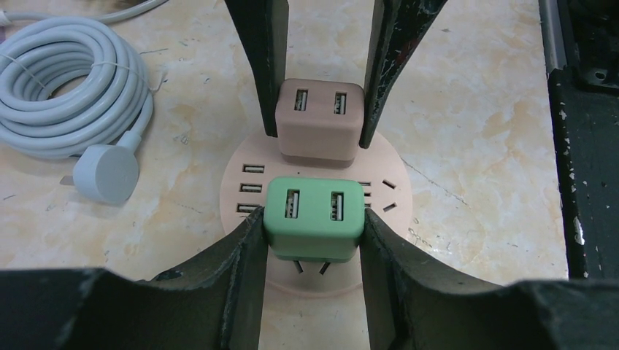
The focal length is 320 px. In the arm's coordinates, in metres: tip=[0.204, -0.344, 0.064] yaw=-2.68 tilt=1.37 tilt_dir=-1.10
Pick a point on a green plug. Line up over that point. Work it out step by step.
Green plug: at (314, 209)
Spot straight below the gripper: (314, 215)
Gap right in the picture ~ 0.001 m
Gap up in the picture ~ -0.007 m
Picture right, in the arm's axes = (cos(yaw), sin(yaw)) = (cos(-2.68), sin(-2.68)) = (-0.895, -0.445)
Picture up, in the arm's axes = (-sin(yaw), cos(yaw)) = (0.445, -0.895)
Move = gap right * picture right + gap up * picture up = 0.001 * (-0.895, -0.445) + (-0.007) * (0.445, -0.895) = (-0.004, 0.006) m
Target = tip + move = (0.204, -0.344) + (-0.004, 0.006) = (0.200, -0.338) m
Distance to move = sqrt((-0.004)**2 + 0.006**2) = 0.007 m
Lined up before the move (within 0.02 m)? 0.007 < 0.02, so yes
